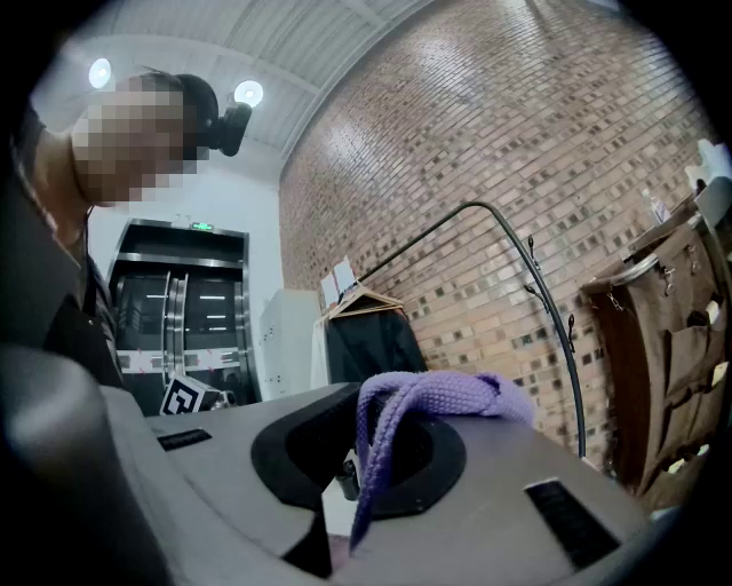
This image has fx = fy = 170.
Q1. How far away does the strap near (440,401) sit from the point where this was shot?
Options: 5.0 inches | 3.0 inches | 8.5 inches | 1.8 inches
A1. 3.0 inches

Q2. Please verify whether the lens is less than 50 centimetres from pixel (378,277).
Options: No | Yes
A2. No

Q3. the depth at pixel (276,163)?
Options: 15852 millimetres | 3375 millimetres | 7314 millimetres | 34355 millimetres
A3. 3375 millimetres

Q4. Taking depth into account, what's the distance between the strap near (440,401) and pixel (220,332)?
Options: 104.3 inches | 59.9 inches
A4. 104.3 inches

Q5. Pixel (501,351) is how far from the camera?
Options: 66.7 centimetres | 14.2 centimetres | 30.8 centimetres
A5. 66.7 centimetres

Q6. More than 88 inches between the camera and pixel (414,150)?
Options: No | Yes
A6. No

